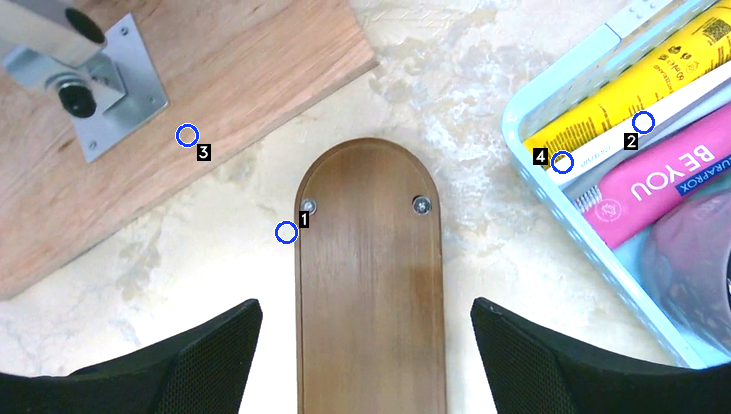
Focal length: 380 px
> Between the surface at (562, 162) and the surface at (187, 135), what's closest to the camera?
The surface at (562, 162).
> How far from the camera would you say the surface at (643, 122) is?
About 8.1 inches.
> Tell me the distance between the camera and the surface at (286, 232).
About 11.6 inches.
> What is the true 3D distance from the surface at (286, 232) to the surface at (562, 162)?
About 7.8 inches.
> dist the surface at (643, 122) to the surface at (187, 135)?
About 12.7 inches.
